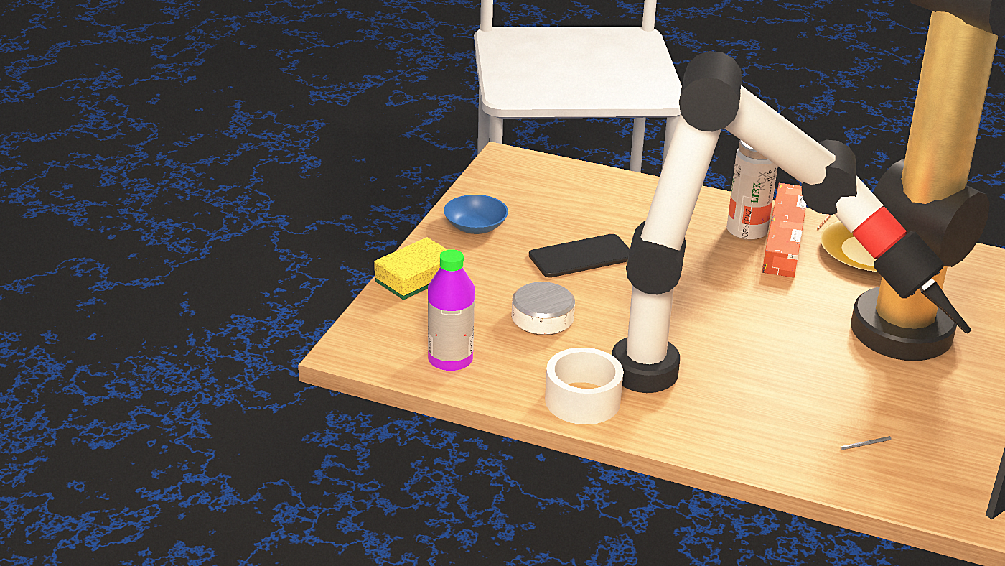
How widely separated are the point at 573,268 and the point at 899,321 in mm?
454

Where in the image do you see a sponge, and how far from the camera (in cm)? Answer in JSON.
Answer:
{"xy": [409, 268], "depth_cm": 200.9}

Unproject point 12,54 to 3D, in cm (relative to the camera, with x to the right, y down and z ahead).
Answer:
(-143.6, -66.8, 426.4)

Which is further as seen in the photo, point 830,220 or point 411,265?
point 830,220

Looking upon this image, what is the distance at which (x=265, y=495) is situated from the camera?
2706mm

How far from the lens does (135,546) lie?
2585mm

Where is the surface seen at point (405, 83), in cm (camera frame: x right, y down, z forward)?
(-28.0, -57.2, 418.0)

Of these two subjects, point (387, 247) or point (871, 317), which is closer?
point (871, 317)

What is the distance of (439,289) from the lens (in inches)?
71.50

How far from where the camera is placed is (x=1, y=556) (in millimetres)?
2556

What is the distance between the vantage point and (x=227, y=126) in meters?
3.927

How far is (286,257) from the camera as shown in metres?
3.392

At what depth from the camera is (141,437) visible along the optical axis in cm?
283.5

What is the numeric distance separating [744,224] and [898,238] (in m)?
0.407

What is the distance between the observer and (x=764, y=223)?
214.7 centimetres

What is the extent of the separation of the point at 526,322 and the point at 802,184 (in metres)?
0.409

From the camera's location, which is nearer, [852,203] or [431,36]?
[852,203]

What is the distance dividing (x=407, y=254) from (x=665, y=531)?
90.1cm
